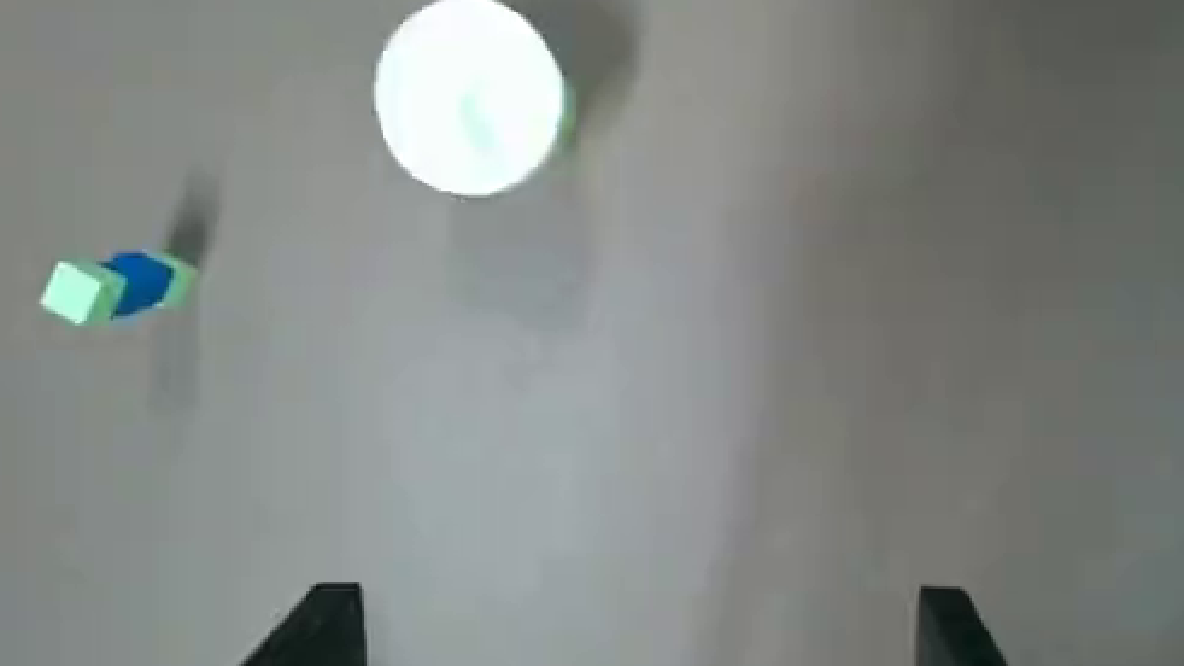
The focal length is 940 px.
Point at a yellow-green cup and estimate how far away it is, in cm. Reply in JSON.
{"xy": [471, 97], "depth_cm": 36.6}
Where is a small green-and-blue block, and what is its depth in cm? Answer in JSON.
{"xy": [116, 290], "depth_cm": 41.3}
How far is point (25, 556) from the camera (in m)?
0.493
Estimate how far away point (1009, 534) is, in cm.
46.5
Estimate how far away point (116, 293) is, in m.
0.414
